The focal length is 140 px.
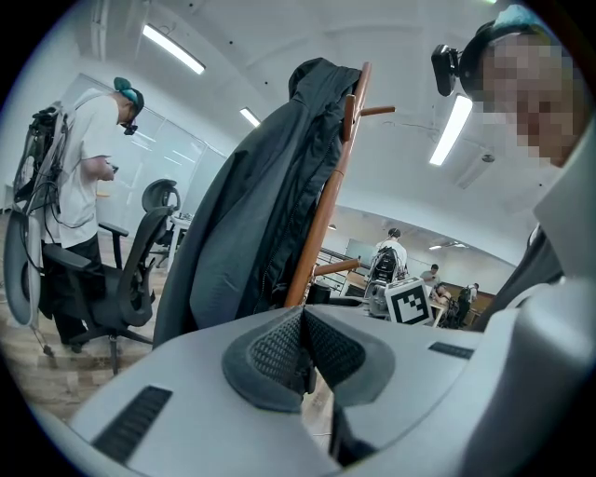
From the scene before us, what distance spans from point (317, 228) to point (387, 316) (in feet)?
0.613

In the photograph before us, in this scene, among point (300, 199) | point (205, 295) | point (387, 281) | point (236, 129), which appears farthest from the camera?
point (236, 129)

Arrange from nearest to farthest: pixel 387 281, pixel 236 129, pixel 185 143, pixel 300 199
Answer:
1. pixel 300 199
2. pixel 387 281
3. pixel 185 143
4. pixel 236 129

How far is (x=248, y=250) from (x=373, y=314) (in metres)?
0.204

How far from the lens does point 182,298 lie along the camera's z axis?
13.4 cm

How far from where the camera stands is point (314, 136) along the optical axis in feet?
0.822

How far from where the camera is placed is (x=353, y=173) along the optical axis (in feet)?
10.407

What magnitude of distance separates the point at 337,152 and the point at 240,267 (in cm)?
25.4

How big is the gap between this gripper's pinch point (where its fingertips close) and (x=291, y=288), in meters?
0.157

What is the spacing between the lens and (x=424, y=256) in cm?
341.7

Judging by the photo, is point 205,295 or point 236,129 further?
point 236,129

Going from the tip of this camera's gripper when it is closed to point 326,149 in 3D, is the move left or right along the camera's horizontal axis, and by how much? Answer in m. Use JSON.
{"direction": "right", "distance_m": 0.043}

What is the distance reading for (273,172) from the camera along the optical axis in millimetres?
173

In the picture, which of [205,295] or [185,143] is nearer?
[205,295]

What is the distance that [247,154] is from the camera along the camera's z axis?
169 mm

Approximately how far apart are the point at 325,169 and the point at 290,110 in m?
0.132

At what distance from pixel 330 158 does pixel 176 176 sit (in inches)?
144.88

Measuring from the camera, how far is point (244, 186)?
182mm

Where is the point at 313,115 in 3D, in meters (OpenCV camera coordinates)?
(0.029, -0.260, 0.241)

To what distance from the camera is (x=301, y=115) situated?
8.40 inches

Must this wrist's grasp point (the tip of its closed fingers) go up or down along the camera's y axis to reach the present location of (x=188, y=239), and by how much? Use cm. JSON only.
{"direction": "up", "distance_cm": 5.1}

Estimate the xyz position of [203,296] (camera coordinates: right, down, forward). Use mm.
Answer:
(-104, 64, 128)

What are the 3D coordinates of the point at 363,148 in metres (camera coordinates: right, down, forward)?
(1.514, -2.118, 2.837)

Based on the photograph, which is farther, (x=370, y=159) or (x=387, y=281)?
(x=370, y=159)

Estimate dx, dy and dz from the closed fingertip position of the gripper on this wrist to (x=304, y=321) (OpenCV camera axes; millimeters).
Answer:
(-4, 10, -13)

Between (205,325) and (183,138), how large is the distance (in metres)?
3.929

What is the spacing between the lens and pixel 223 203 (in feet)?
0.544
